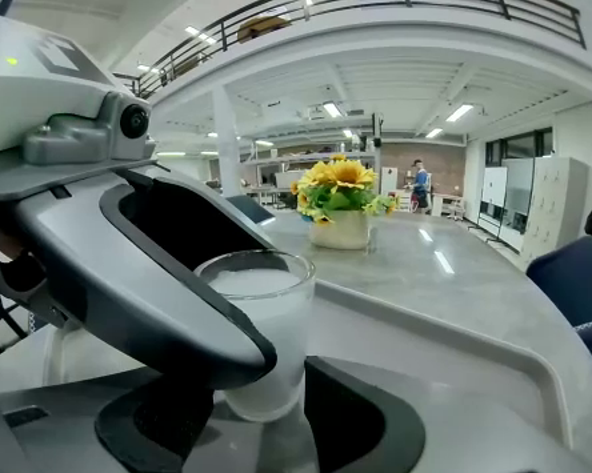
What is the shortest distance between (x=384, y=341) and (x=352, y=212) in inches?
10.66

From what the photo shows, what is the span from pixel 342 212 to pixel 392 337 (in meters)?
0.261

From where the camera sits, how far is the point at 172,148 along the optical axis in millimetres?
4632

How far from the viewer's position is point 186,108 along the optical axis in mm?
3091

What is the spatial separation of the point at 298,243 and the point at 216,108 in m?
3.179

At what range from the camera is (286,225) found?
627 mm

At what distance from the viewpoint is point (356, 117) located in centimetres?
221.8

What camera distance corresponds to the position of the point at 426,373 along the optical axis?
0.371 ft

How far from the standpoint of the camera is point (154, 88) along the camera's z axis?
3163 mm

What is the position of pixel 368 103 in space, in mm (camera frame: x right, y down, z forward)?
(1635, -2863, 3988)

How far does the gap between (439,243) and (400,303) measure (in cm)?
31.9

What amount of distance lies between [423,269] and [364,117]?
7.983 ft

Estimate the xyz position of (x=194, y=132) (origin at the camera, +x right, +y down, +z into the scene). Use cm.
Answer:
(-255.5, -281.7, 459.4)

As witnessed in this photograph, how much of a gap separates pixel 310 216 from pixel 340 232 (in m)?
0.070

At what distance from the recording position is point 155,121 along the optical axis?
130.47 inches

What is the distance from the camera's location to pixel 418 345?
0.136 m

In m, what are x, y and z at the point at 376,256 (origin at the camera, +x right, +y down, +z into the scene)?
(0.149, 0.035, 0.367)

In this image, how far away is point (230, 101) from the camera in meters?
2.637
